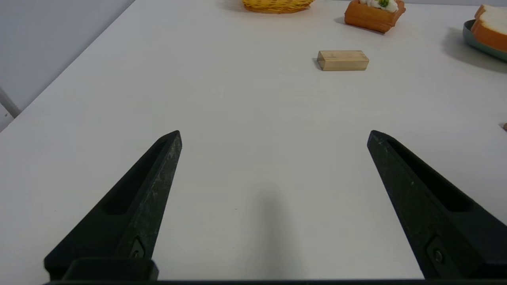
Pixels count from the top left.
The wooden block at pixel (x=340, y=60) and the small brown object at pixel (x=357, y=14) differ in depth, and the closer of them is the wooden block.
